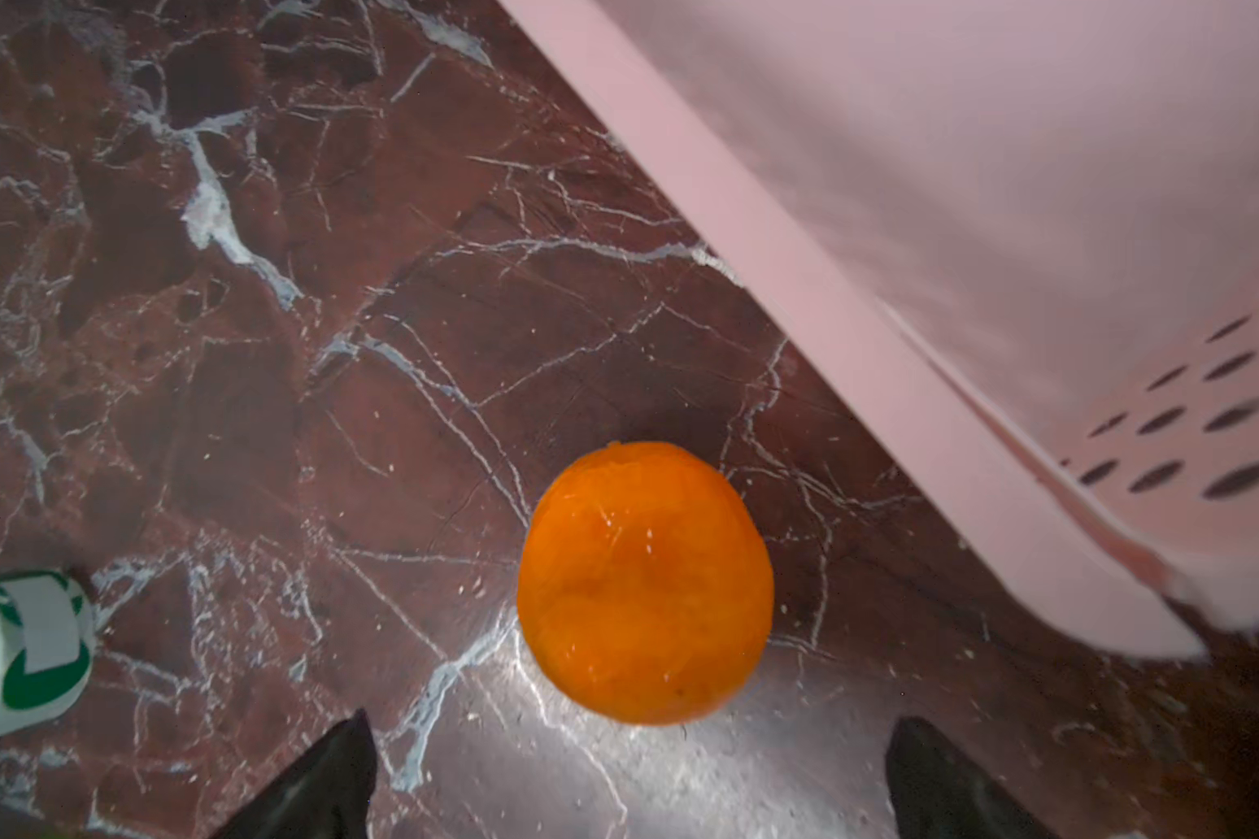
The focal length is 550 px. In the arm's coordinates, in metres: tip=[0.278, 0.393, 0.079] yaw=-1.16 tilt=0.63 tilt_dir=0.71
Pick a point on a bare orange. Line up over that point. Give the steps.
Bare orange: pixel (646, 584)
Where the gripper would land: (653, 699)
Offset right in the image: about -0.002 m
Offset up in the image: about 0.023 m
Image right, in the arm's axes = (cos(yaw), sin(yaw)) = (cos(-1.16), sin(-1.16)) = (0.399, -0.917)
Image up, in the arm's axes = (-sin(yaw), cos(yaw)) = (0.917, 0.399)
Move = offset right * image right + offset up * image up = -0.002 * (0.399, -0.917) + 0.023 * (0.917, 0.399) = (0.020, 0.011) m
Goal = tip + move = (0.278, 0.393) + (0.020, 0.011) = (0.298, 0.404) m
Distance to move = sqrt(0.020^2 + 0.011^2) = 0.023 m
Lined up already (within 0.02 m)? 0.023 >= 0.02, so no
